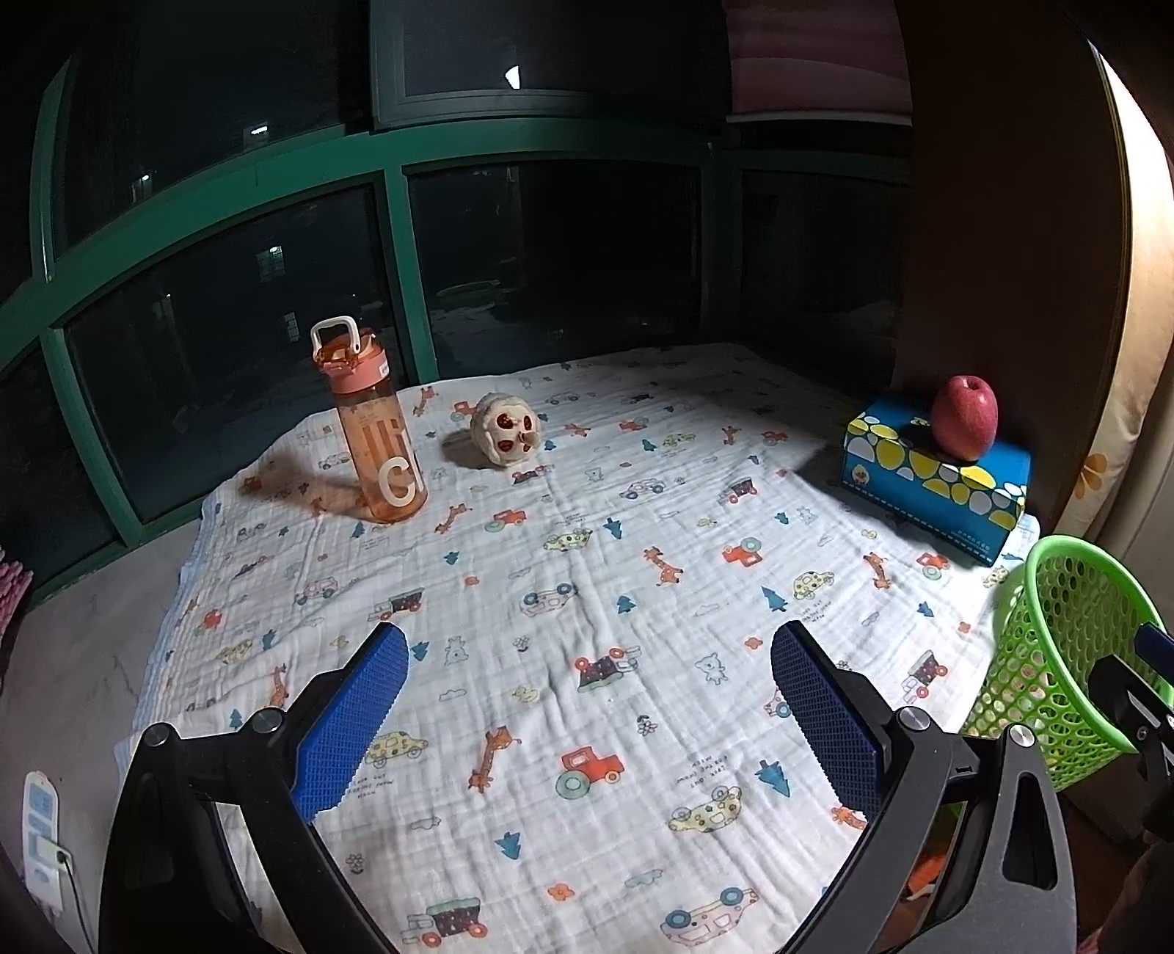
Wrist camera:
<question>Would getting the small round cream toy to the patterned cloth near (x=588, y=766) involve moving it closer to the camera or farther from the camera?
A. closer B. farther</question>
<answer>A</answer>
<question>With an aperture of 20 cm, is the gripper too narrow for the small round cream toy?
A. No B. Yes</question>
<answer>A</answer>
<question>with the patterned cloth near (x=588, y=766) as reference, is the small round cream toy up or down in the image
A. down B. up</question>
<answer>B</answer>
